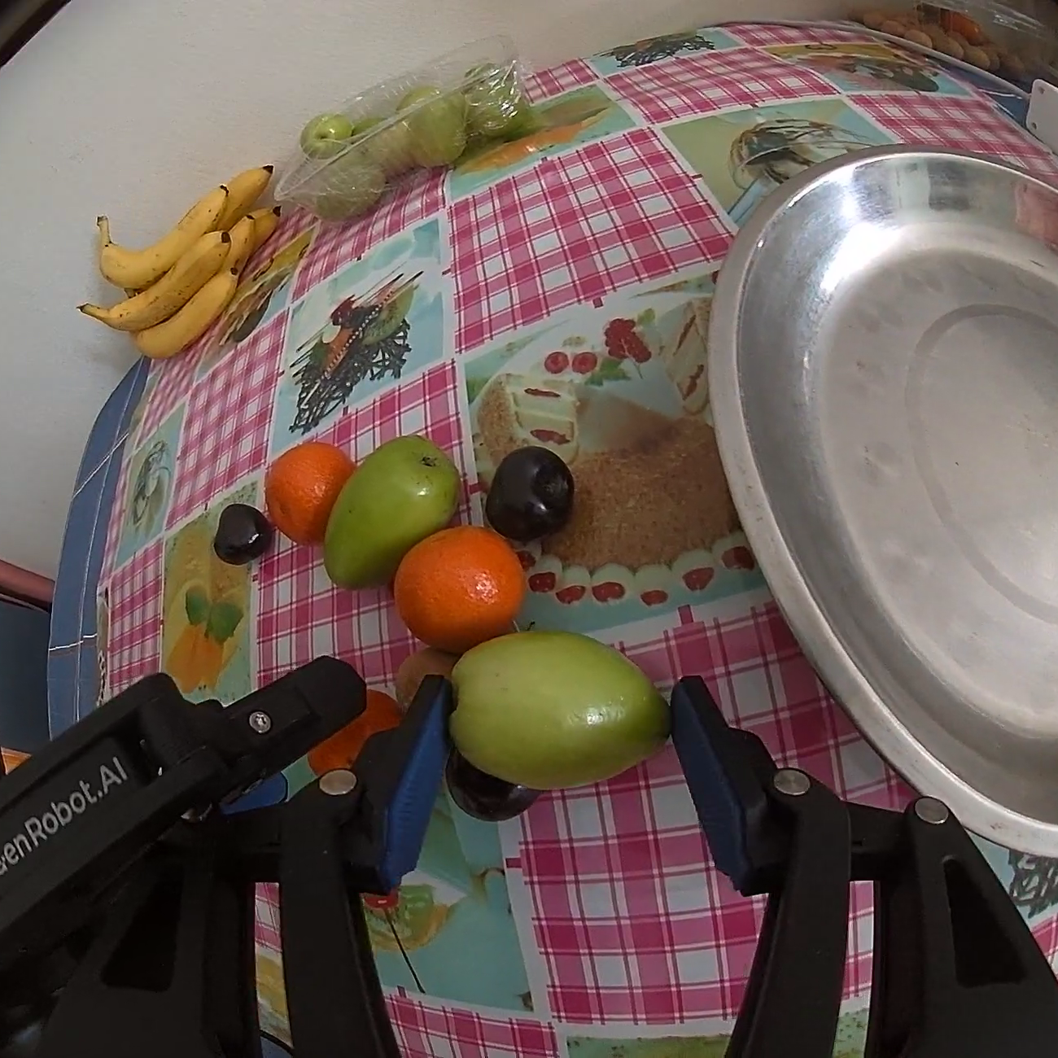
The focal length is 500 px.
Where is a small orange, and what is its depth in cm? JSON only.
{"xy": [459, 585], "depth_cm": 13.0}
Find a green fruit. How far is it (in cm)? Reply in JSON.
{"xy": [553, 710], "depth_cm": 10.3}
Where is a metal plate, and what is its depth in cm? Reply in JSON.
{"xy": [960, 391], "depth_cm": 11.6}
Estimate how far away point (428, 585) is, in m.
0.131
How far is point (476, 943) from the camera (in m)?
0.129
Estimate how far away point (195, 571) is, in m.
0.239
